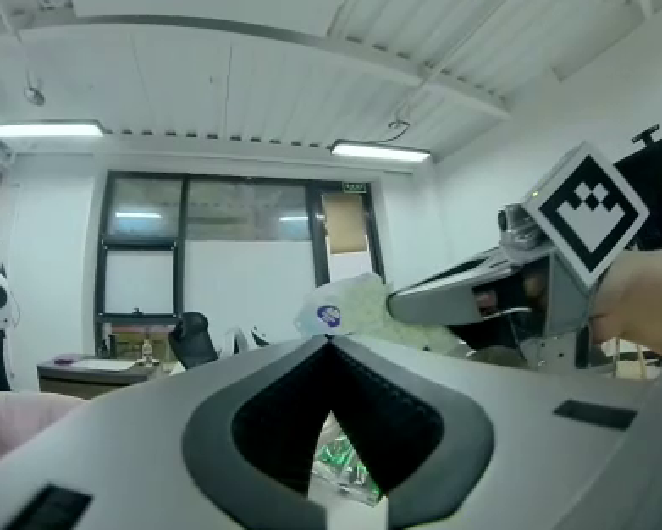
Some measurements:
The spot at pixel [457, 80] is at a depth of 203.6 centimeters.
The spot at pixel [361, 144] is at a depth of 239.6 centimeters.
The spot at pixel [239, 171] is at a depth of 301.9 centimeters.
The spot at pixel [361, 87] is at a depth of 206.5 centimeters.
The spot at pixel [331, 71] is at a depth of 182.9 centimeters.
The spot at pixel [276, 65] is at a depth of 167.7 centimeters.
